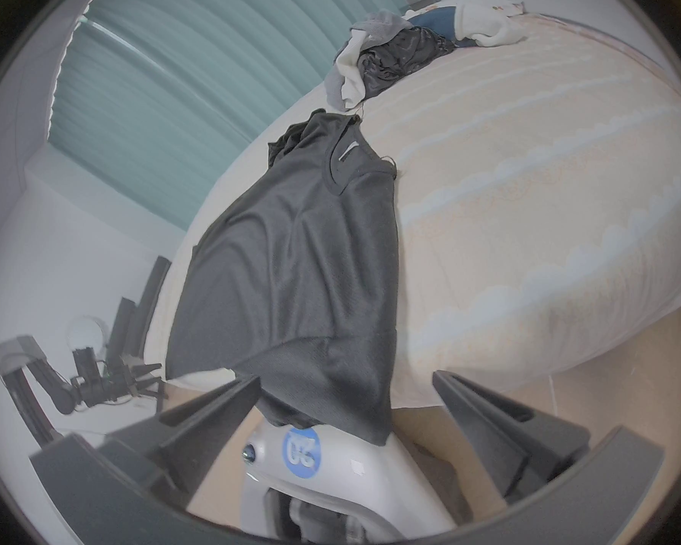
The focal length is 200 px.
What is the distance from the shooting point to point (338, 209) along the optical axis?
17.5 cm

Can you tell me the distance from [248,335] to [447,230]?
7.82 inches

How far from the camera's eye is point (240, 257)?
28.4 cm

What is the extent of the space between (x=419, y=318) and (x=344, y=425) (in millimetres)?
81

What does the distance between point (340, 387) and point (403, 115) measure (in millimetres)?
295

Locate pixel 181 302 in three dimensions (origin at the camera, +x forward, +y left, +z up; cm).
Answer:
(43.8, 42.5, -7.7)

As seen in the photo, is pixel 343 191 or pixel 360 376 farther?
pixel 343 191

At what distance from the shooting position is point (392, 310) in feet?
0.360

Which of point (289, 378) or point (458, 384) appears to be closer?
point (458, 384)

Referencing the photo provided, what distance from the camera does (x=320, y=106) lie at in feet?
1.536

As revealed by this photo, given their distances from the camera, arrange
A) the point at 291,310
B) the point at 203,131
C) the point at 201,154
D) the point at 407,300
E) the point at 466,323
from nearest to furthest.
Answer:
the point at 466,323 < the point at 407,300 < the point at 291,310 < the point at 203,131 < the point at 201,154

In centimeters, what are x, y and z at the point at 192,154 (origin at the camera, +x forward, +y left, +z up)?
(144.1, 140.1, 112.7)

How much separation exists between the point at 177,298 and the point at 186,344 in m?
0.331

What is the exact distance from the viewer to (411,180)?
0.148 metres

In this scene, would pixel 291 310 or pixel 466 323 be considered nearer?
pixel 466 323

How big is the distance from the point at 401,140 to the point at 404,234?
0.412 feet

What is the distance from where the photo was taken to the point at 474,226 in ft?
0.335

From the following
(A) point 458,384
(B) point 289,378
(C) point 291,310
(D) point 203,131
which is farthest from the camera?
(D) point 203,131

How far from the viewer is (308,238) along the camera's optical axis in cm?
18.6

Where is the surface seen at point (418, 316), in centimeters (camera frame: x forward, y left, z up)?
(10.4, -4.3, -2.4)

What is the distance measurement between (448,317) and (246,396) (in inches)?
4.29

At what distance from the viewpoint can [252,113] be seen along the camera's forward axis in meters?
1.251

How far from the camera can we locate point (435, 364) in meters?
0.095
